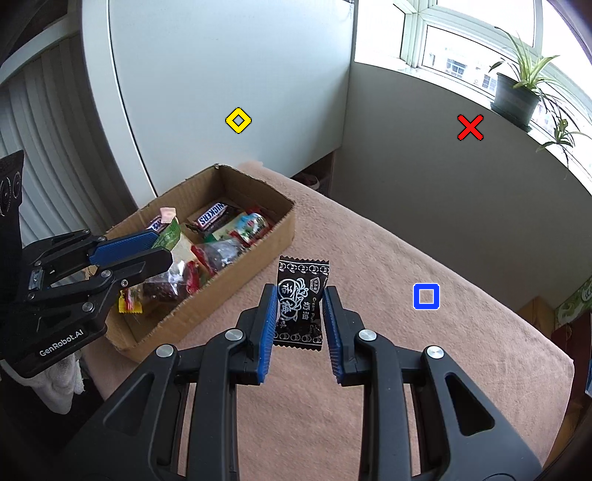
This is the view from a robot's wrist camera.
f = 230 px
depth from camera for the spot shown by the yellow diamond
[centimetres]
~39.1 cm
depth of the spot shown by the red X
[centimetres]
~42.5 cm
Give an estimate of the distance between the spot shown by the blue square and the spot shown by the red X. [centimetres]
~50.0 cm
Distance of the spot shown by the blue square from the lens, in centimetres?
~25.0 cm
